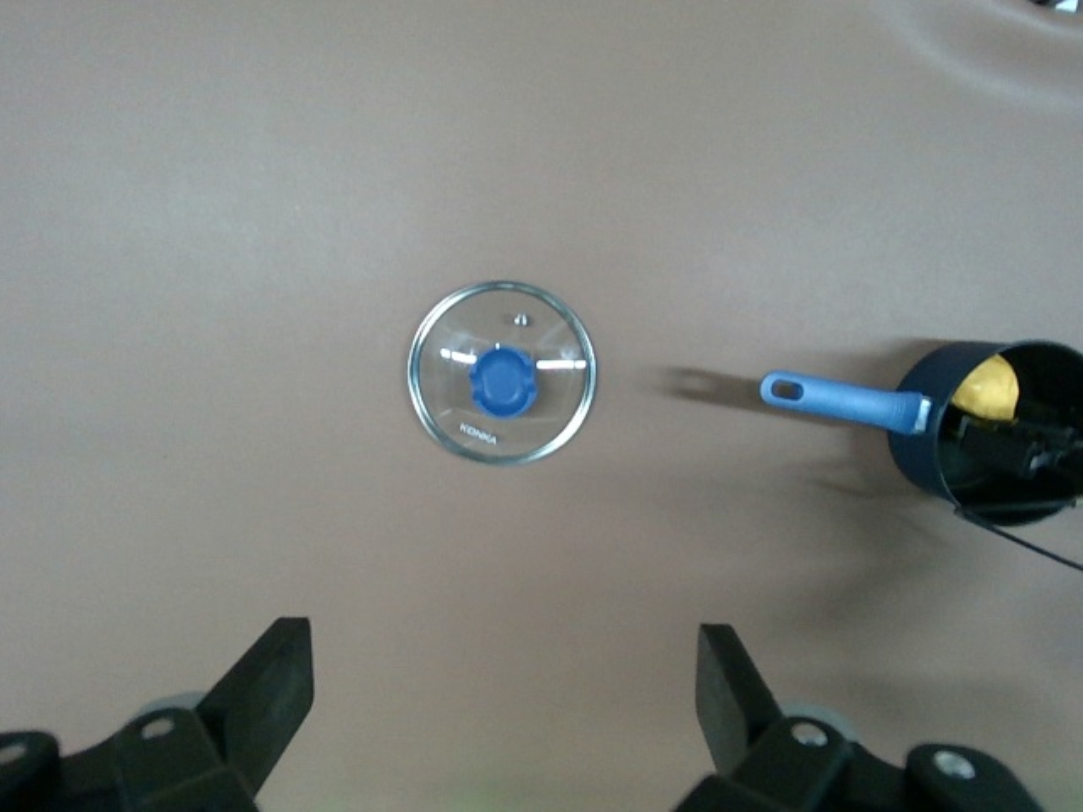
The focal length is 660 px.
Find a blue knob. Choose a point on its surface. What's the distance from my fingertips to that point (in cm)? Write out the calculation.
Where the fingertips would meet: at (505, 661), depth ~ 16.4 cm
Blue knob: at (501, 376), depth ~ 55.2 cm
Forward = object depth - fingertip depth = 55.2 - 16.4 = 38.8 cm
Right of the fingertips ~ -2.8 cm
Down from the fingertips ~ -9.3 cm
Distance = sqrt(forward**2 + right**2 + down**2) = sqrt(38.8**2 + (-2.8)**2 + (-9.3)**2) = 40.0 cm
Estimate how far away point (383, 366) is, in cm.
60.2
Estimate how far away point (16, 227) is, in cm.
55.7
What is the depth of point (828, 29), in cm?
58.7
